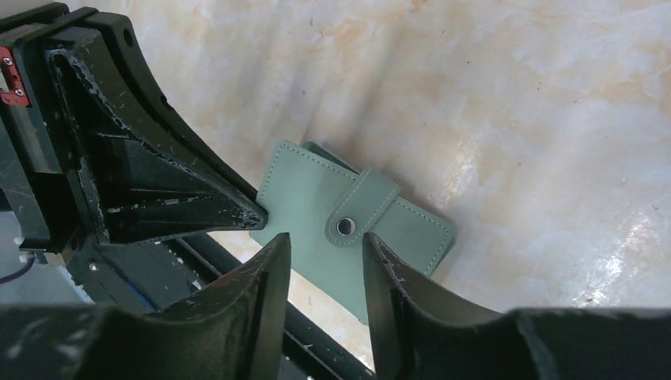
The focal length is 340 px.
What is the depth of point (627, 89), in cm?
14.8
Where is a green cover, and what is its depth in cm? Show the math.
Pixel: (315, 193)
Opposite edges: (304, 277), (380, 173)
Size in pixels = √((380 − 304)² + (277 − 173)²) = 129 px
Actual size ≈ 7.4 cm
Depth = focal length × actual size / size in pixels = 340 × 7.4 / 129 = 19.5 cm
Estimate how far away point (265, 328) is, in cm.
8.8
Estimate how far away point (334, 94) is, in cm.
21.8
